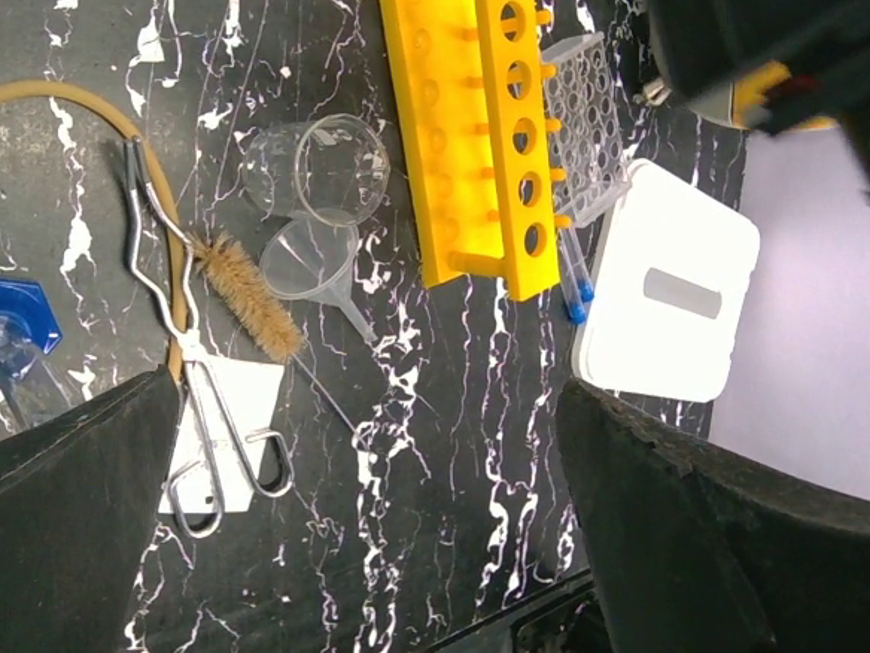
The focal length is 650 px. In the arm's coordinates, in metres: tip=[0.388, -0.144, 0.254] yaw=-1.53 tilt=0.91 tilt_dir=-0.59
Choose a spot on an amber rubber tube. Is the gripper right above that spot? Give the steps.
Amber rubber tube: pixel (17, 90)
Going straight down, the gripper lands at: (90, 268)
Offset right in the image ~ -0.028 m
Offset up in the image ~ 0.086 m
Image right, in the arm's axes = (cos(yaw), sin(yaw)) = (cos(-1.53), sin(-1.53)) = (0.041, -0.999)
Image up, in the arm's axes = (-sin(yaw), cos(yaw)) = (0.999, 0.041)
Move = offset right * image right + offset up * image up = -0.028 * (0.041, -0.999) + 0.086 * (0.999, 0.041) = (0.085, 0.031) m
Target = tip + move = (0.388, -0.144) + (0.085, 0.031) = (0.473, -0.113) m
Length of the move = sqrt(0.085**2 + 0.031**2) = 0.090 m
Lined up (within 0.02 m)? 0.090 >= 0.02, so no
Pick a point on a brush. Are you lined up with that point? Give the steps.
Brush: pixel (227, 266)
Going straight down, the gripper lands at: (90, 268)
Offset right in the image ~ 0.068 m
Offset up in the image ~ -0.002 m
Image right, in the arm's axes = (cos(yaw), sin(yaw)) = (cos(-1.53), sin(-1.53)) = (0.041, -0.999)
Image up, in the arm's axes = (-sin(yaw), cos(yaw)) = (0.999, 0.041)
Move = offset right * image right + offset up * image up = 0.068 * (0.041, -0.999) + (-0.002) * (0.999, 0.041) = (0.001, -0.068) m
Target = tip + move = (0.388, -0.144) + (0.001, -0.068) = (0.389, -0.212) m
Length of the move = sqrt(0.001**2 + (-0.068)**2) = 0.068 m
Lined up (within 0.02 m)? 0.068 >= 0.02, so no
